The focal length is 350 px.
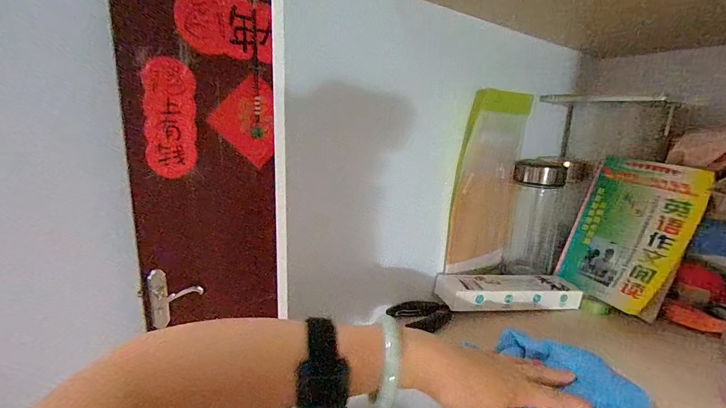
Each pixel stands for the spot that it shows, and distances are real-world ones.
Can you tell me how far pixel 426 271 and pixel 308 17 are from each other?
0.33 m

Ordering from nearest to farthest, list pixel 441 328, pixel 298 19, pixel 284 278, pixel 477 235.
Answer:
1. pixel 298 19
2. pixel 284 278
3. pixel 441 328
4. pixel 477 235

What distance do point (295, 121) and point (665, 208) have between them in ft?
1.55

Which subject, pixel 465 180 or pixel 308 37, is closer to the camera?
pixel 308 37

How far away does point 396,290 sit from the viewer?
0.45 m

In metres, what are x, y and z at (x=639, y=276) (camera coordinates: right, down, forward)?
(0.357, 0.094, 0.450)

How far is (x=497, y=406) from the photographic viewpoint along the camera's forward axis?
0.844 feet

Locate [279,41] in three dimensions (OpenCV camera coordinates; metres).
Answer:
(-0.071, -0.139, 0.297)

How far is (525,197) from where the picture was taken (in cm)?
54.6

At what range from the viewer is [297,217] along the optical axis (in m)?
0.34

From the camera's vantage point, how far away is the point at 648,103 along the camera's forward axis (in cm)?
50.1

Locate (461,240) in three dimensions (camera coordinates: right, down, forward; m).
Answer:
(0.136, 0.050, 0.482)

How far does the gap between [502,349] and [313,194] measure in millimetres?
253

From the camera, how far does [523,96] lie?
0.50 meters

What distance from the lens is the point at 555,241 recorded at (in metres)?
0.55

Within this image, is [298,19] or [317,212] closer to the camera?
[298,19]

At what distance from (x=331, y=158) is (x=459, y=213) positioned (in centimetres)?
20.8

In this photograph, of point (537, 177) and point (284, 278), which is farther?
point (537, 177)

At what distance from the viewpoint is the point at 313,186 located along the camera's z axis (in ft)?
1.15

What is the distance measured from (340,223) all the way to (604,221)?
1.305 ft

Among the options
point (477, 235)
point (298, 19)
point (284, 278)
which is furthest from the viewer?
point (477, 235)

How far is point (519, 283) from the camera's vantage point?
1.577 ft

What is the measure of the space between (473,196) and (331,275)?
227 mm
